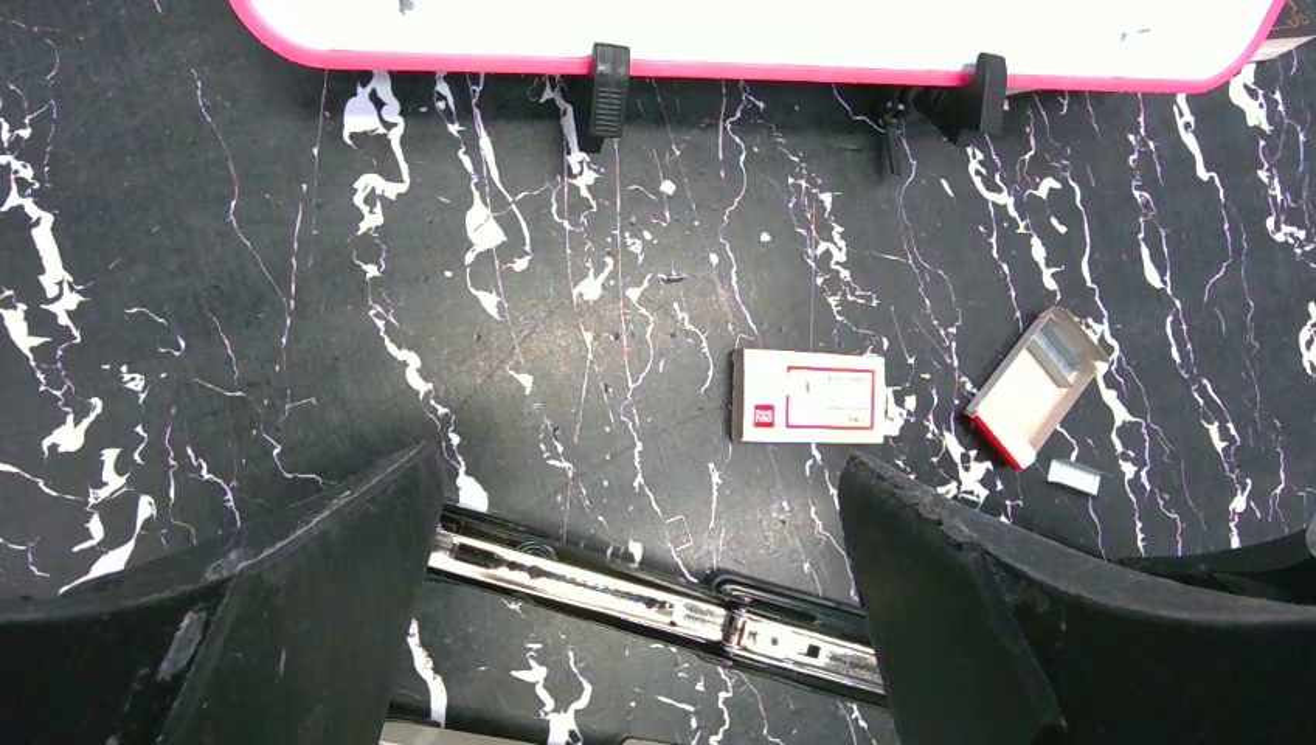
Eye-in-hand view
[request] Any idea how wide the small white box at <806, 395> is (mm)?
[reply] 38 millimeters
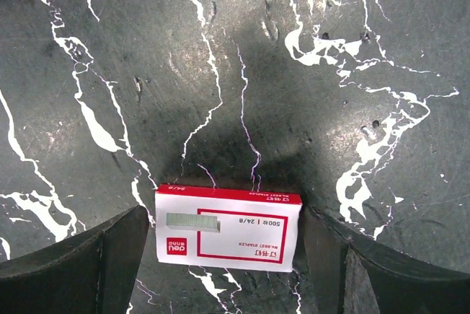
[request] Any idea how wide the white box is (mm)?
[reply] 40 millimeters
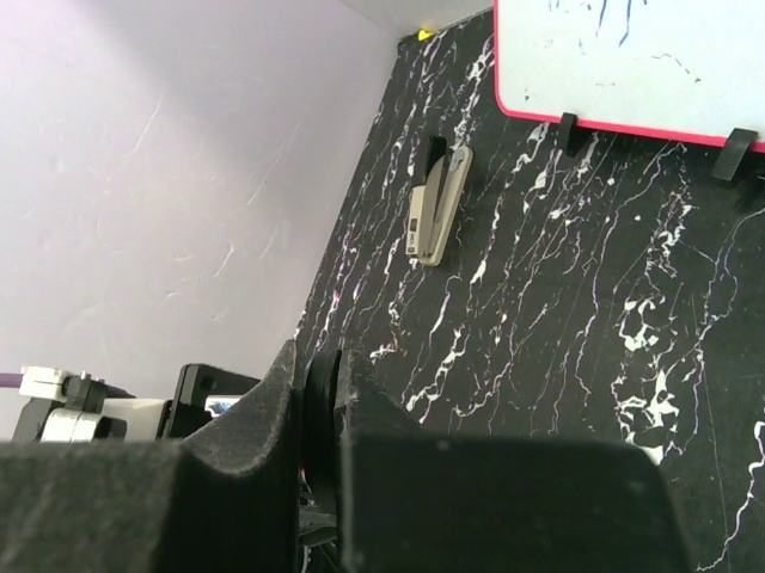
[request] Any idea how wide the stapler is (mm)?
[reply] 56 millimeters
